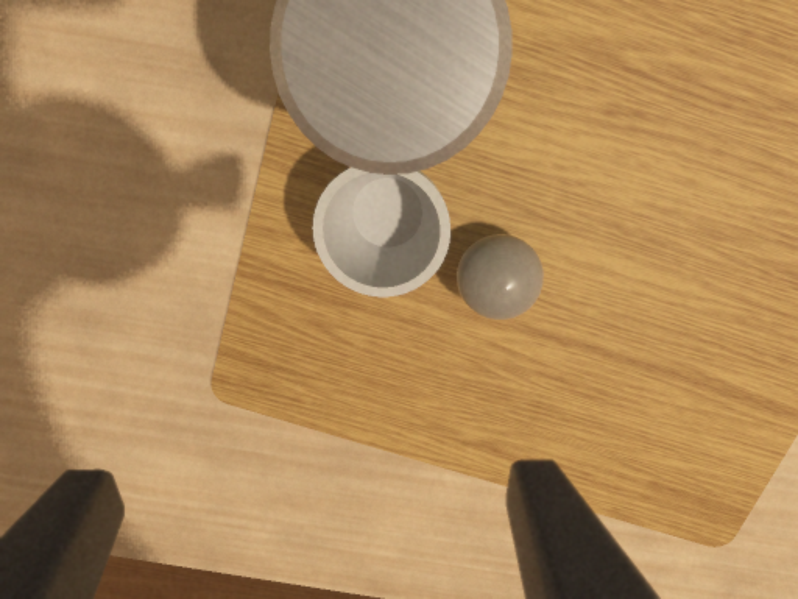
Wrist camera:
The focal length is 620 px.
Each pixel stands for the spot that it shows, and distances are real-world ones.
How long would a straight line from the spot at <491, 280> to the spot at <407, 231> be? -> 5.2cm
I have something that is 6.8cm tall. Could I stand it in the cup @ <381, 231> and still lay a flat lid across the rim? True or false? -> False
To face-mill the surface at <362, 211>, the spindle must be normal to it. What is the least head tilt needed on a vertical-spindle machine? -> 1°
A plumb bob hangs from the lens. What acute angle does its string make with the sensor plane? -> 71°
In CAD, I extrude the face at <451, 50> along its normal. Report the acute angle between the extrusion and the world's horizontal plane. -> 90°
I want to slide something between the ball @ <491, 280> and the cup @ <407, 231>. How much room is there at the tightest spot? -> 1.3cm
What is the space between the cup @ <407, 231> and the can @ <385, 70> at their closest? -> 0.5cm
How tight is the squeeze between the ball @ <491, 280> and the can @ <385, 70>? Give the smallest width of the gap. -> 5.0cm
